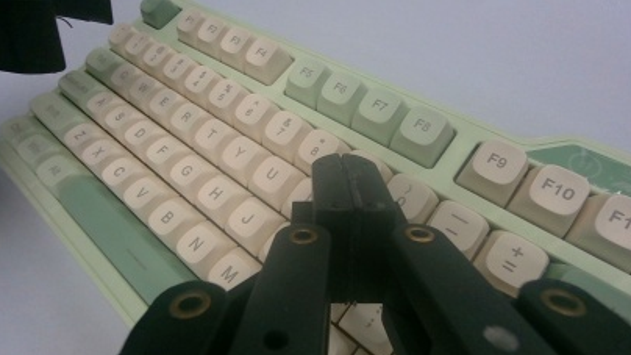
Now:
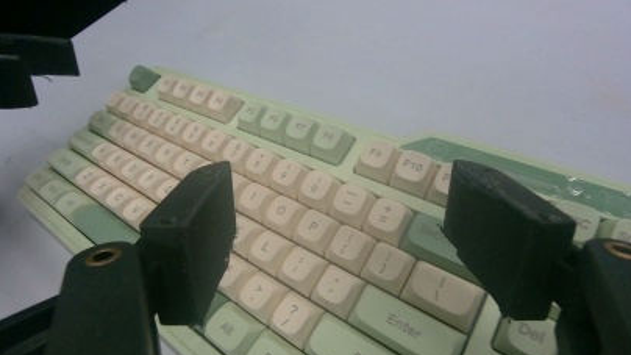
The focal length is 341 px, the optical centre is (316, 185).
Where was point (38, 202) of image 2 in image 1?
[15, 162]
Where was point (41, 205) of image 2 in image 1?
[19, 166]
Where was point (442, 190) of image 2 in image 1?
[607, 235]
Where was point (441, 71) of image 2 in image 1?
[553, 44]
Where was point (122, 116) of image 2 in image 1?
[129, 58]
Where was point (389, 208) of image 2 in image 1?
[520, 251]
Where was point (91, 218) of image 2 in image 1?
[81, 195]
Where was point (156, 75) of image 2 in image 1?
[176, 8]
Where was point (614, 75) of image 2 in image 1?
out of view
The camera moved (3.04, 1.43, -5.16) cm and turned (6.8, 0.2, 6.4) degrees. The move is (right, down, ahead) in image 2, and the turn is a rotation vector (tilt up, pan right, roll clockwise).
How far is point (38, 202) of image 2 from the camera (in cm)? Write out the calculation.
Match in image 1: (15, 162)
Lens distortion: small
With the camera's turn undone = (15, 162) rotated by (-6.8, -0.2, -6.4) degrees = (13, 236)
Parallax in y = 236 - 202 = 34 px
Pixels from centre = 236 - 185 = 51 px
Depth = (focal length * move down - pixels from centre * move ahead) / parallax = (341 * 1.43 - 51 * (-5.16)) / 34 = (487.63 - (-263.16)) / 34 = 750.79 / 34 = 22.1 cm
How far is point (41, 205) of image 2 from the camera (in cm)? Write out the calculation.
Match in image 1: (19, 166)
Lens distortion: small
With the camera's turn undone = (19, 166) rotated by (-6.8, -0.2, -6.4) degrees = (17, 240)
Parallax in y = 240 - 205 = 35 px
Pixels from centre = 240 - 185 = 55 px
Depth = (focal length * move down - pixels from centre * move ahead) / parallax = (341 * 1.43 - 55 * (-5.16)) / 35 = (487.63 - (-283.8)) / 35 = 771.43 / 35 = 22.0 cm
